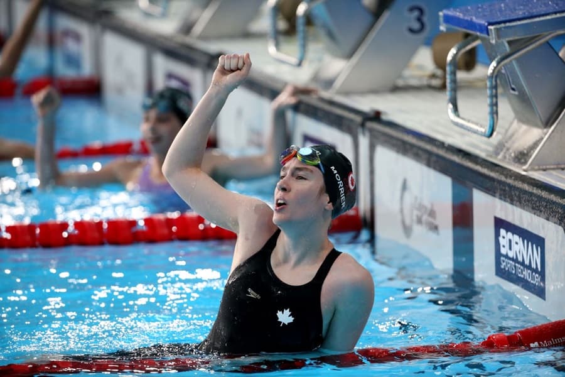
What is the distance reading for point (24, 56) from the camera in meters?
26.0

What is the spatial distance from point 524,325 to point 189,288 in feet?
6.49

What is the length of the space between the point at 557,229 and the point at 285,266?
1.52 m

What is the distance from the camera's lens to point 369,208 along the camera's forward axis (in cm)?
1110

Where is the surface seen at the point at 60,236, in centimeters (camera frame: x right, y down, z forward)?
(-115, 25, 1063)

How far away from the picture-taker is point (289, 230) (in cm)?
633

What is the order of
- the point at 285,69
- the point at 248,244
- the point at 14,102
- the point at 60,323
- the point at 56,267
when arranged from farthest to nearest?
the point at 14,102 > the point at 285,69 > the point at 56,267 > the point at 60,323 > the point at 248,244

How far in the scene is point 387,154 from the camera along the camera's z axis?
1053 cm

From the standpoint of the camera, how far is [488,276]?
28.7 ft

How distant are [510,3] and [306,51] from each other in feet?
24.9

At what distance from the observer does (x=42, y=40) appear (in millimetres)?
24844

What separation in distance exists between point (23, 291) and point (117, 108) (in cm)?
1094

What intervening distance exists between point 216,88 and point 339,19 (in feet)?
18.7

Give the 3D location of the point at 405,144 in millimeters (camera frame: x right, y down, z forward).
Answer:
(600, -216, 10078)

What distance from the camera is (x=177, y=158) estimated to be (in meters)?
6.68

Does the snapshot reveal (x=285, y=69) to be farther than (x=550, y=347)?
Yes

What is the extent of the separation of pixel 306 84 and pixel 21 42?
7.97ft

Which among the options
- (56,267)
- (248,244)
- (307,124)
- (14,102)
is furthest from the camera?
(14,102)

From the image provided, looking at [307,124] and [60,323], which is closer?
[60,323]

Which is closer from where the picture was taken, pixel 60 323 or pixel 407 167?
pixel 60 323

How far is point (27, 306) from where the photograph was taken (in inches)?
346

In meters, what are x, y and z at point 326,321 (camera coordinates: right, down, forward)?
(0.13, 0.41, 6.35)

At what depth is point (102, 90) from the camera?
21.2 m
